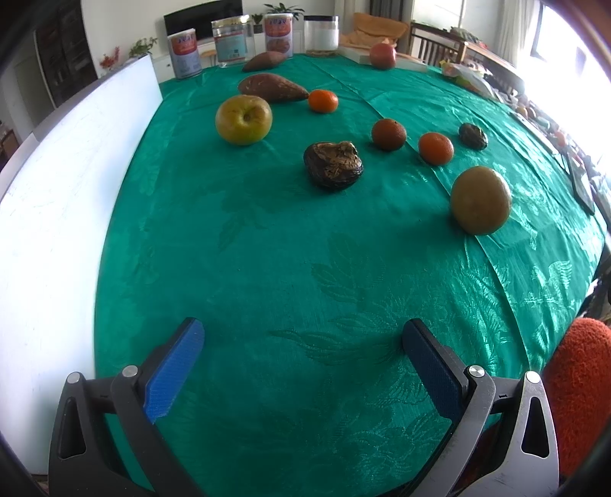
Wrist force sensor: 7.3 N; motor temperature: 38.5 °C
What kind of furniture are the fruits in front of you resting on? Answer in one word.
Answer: Table
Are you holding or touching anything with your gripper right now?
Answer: No, my gripper is open and there is nothing between its fingers.
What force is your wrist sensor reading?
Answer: 7.3 N
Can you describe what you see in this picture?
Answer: Various fruits, brown tuber-like items and some cans are spread out on a shiny green cloth, with my open gripper in the foreground and a room in the background.
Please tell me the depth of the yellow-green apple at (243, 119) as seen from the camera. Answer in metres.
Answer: Roughly 0.166 m.
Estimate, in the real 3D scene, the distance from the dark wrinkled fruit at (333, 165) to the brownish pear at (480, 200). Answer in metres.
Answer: Roughly 0.102 m.
